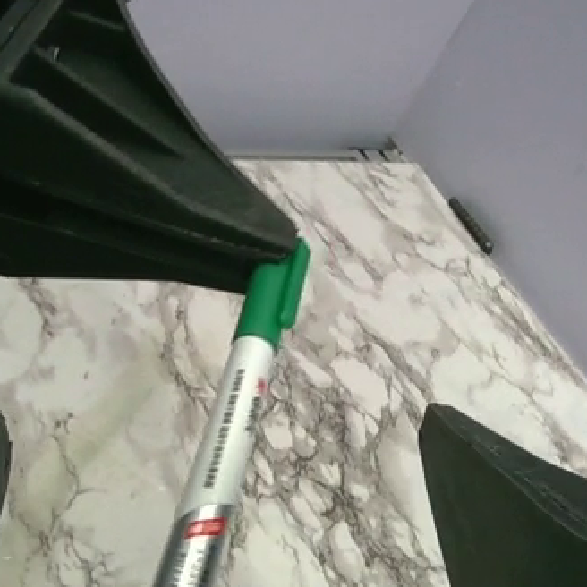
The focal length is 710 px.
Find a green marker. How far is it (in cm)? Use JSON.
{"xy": [280, 278], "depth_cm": 17.3}
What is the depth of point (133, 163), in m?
0.166
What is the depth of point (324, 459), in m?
0.500
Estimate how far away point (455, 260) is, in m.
0.720
